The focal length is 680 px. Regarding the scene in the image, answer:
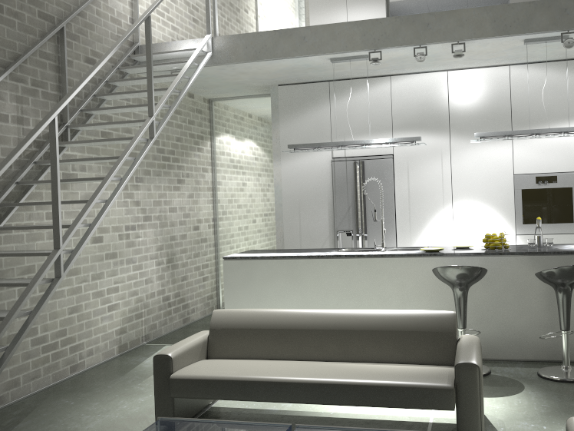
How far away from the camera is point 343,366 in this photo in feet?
14.8

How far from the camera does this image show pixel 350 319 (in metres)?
4.83

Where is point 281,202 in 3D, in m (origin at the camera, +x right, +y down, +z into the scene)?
(-0.07, -0.17, 8.65)

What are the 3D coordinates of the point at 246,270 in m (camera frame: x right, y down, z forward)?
(-0.40, 0.54, 6.79)

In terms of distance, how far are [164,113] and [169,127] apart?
212 millimetres

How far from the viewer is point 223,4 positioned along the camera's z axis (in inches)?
403

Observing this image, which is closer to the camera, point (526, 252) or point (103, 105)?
point (526, 252)

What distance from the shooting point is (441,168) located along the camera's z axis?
8103 mm

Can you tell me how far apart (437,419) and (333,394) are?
3.10ft

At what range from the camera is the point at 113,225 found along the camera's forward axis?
696cm

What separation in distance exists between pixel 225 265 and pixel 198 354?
2019 mm

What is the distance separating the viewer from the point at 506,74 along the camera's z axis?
788cm

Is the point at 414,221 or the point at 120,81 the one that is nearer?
the point at 120,81

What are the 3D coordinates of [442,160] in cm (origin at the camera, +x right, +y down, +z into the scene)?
(185, -65, 810)

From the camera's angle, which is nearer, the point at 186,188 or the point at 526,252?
the point at 526,252

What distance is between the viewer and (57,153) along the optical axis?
4.51 m

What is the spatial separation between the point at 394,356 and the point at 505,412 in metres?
0.87

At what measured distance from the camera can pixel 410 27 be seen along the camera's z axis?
263 inches

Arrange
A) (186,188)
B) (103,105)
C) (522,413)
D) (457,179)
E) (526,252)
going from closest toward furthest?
(522,413)
(526,252)
(103,105)
(457,179)
(186,188)

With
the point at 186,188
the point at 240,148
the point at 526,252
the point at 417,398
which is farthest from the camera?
the point at 240,148

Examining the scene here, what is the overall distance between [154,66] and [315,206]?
9.00ft

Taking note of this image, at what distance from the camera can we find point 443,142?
8.10 m

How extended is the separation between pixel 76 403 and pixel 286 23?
8095 millimetres
